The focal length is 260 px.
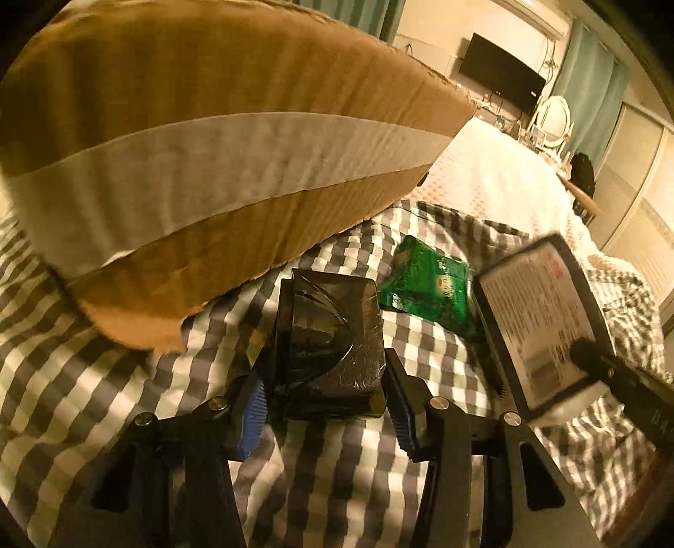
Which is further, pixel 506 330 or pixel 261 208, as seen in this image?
pixel 506 330

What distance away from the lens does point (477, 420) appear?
6.7 centimetres

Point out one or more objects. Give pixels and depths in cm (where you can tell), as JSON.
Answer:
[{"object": "green packet", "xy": [426, 287], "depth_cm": 16.3}, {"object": "dark see-through plastic box", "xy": [331, 350]}, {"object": "checked cloth", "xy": [337, 463], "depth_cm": 10.2}]

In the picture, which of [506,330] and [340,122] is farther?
[506,330]

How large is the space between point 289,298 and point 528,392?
0.535ft

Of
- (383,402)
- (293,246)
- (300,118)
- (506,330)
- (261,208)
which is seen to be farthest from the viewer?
(506,330)

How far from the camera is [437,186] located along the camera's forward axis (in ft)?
0.882

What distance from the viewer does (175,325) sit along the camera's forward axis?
7.9cm

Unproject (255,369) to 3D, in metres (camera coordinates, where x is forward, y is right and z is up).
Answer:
(0.094, -0.028, -0.032)

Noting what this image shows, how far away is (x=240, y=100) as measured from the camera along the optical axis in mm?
36

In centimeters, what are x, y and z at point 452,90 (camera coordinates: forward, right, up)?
(8.5, 5.9, 9.3)

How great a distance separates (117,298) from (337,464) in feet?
0.372

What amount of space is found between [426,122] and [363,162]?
0.142 ft

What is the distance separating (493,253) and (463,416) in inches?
7.66

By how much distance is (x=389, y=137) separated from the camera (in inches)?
3.51

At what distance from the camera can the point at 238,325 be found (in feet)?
0.435

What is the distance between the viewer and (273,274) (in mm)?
159

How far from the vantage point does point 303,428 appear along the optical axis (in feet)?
0.362
